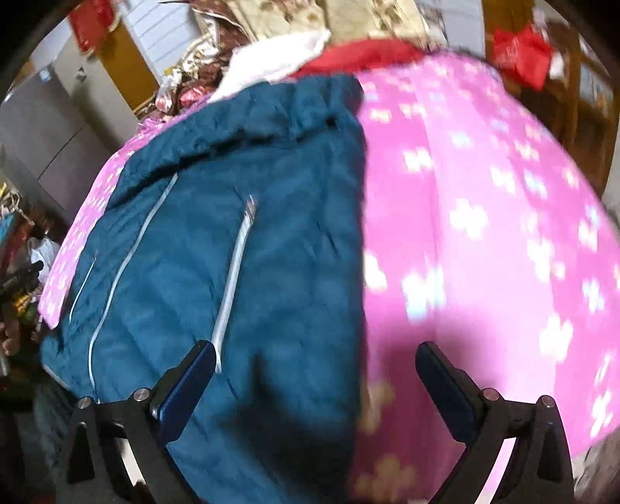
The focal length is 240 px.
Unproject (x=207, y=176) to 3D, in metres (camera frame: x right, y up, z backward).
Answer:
(-0.142, 0.133, -0.281)

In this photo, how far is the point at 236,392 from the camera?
0.462 feet

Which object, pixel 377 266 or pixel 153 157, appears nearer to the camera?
pixel 377 266

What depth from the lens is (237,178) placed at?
0.842 feet

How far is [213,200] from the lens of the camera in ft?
0.810

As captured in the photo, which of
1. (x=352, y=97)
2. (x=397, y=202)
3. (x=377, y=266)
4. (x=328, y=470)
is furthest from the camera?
(x=352, y=97)

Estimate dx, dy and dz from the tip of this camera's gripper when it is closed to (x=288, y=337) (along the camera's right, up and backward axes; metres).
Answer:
(-0.017, -0.005, -0.022)

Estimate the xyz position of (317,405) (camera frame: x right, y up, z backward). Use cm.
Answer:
(0.3, -7.9, -12.9)

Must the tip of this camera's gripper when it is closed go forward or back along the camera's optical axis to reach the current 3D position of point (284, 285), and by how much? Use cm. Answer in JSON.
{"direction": "forward", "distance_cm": 4.4}

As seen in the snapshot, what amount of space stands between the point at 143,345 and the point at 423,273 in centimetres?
24.0

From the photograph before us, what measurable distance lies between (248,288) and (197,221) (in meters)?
0.116

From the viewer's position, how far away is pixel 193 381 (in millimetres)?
80

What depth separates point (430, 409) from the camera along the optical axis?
121 millimetres

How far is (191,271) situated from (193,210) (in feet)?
0.292

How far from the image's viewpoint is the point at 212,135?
0.273 metres

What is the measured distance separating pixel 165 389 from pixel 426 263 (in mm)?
181

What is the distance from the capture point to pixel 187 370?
79mm

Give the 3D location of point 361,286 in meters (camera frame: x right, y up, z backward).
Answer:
(0.036, -0.009, -0.172)

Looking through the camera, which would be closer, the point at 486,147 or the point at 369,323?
the point at 369,323

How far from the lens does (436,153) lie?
9.00 inches

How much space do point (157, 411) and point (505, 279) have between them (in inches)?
8.88

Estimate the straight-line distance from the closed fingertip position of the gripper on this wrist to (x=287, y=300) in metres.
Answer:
0.045

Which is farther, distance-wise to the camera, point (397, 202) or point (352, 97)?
point (352, 97)

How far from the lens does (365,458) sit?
115mm

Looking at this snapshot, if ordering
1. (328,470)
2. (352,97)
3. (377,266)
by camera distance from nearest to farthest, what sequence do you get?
1. (328,470)
2. (377,266)
3. (352,97)

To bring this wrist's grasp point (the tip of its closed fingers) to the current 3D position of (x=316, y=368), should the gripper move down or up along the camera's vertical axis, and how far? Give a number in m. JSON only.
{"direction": "down", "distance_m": 0.021}

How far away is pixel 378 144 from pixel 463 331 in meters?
0.234
